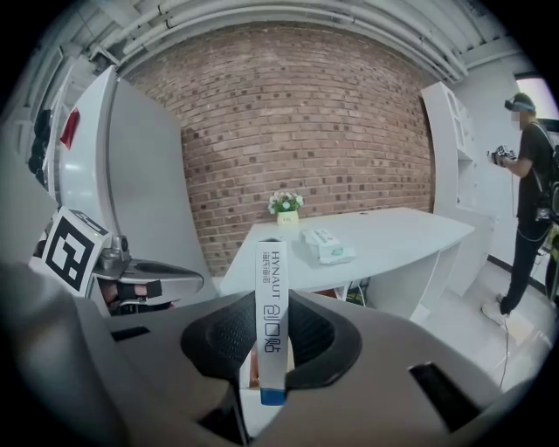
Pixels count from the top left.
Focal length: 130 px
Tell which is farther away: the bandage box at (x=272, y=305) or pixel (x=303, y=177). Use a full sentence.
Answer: Ranking the bandage box at (x=272, y=305) and pixel (x=303, y=177) by depth, the farther comes out as pixel (x=303, y=177).
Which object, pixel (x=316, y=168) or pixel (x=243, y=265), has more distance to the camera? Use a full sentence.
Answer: From the camera's viewpoint, the farther of pixel (x=316, y=168) and pixel (x=243, y=265) is pixel (x=316, y=168).
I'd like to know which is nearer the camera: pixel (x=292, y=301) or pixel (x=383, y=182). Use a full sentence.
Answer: Pixel (x=292, y=301) and pixel (x=383, y=182) differ in depth, and the closer of them is pixel (x=292, y=301).
